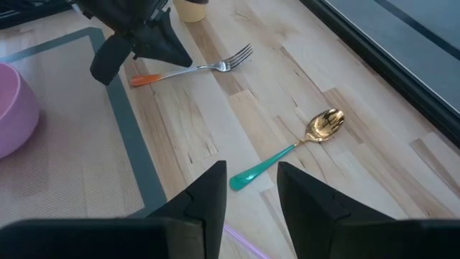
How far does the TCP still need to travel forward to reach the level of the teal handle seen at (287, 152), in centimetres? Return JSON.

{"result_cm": 16.8}

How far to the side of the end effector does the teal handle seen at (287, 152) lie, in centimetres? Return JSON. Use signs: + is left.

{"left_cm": -6.1}

